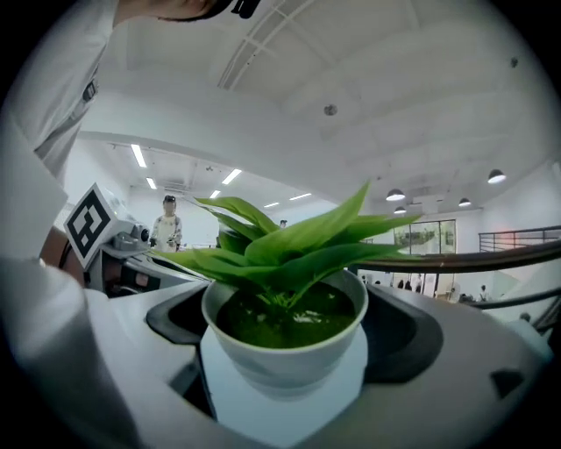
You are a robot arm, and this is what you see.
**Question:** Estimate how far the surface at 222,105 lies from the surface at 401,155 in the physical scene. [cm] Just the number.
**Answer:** 465.0

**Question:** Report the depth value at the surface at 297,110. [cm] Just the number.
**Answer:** 214.7

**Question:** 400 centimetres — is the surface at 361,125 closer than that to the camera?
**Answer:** yes

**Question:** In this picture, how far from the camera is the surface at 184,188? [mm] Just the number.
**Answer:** 5086

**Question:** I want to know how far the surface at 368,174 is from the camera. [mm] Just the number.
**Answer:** 4201

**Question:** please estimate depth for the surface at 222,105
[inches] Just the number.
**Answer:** 58.2

